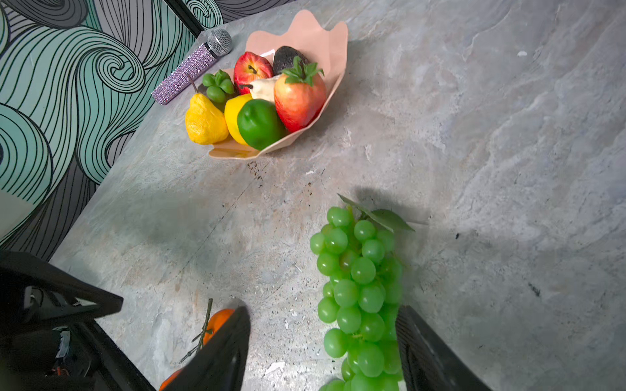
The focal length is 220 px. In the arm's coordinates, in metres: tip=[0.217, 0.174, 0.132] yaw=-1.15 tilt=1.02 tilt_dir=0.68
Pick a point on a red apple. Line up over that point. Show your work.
Red apple: at (253, 68)
Spot straight below the gripper: (359, 319)
Error right in the picture ≈ -0.124 m
Error up in the picture ≈ 0.302 m
Picture right, in the arm's axes = (cos(yaw), sin(yaw)) = (cos(-1.15), sin(-1.15)) = (0.408, -0.913)
Picture up, in the arm's axes = (-sin(yaw), cos(yaw)) = (0.913, 0.408)
Move = error right × picture right + error up × picture up = -0.124 × (0.408, -0.913) + 0.302 × (0.913, 0.408) = (0.225, 0.236) m
Goal = tip + move = (0.217, 0.174) + (0.225, 0.236) = (0.442, 0.410) m
Distance to move = √(0.225² + 0.236²) = 0.326 m
Already lined up (within 0.02 m)? 0.326 ≥ 0.02, so no
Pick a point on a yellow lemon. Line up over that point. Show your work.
Yellow lemon: at (229, 111)
Spot straight below the gripper: (359, 319)
Error right in the picture ≈ -0.148 m
Error up in the picture ≈ 0.226 m
Picture right, in the arm's axes = (cos(yaw), sin(yaw)) = (cos(-1.15), sin(-1.15)) = (0.408, -0.913)
Picture up, in the arm's axes = (-sin(yaw), cos(yaw)) = (0.913, 0.408)
Move = error right × picture right + error up × picture up = -0.148 × (0.408, -0.913) + 0.226 × (0.913, 0.408) = (0.146, 0.227) m
Goal = tip + move = (0.217, 0.174) + (0.146, 0.227) = (0.363, 0.401) m
Distance to move = √(0.146² + 0.227²) = 0.270 m
Already lined up (within 0.02 m)? 0.270 ≥ 0.02, so no
